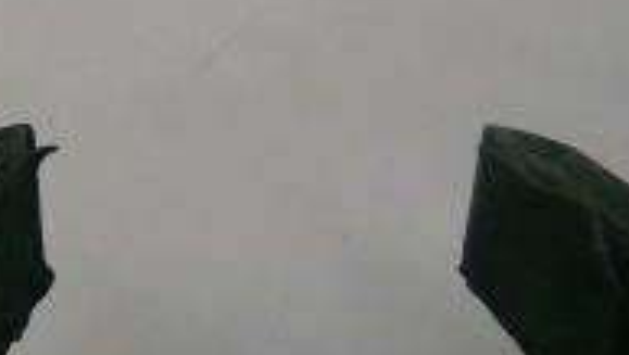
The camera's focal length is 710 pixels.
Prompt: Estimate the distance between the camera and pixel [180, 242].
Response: 17.7 centimeters.

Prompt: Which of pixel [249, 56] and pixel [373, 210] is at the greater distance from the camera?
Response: Pixel [249, 56].

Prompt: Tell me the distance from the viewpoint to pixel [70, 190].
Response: 19.1 centimeters.

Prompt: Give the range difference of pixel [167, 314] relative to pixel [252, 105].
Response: -5.4 centimeters.

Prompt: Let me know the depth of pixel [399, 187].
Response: 18.9 centimeters.

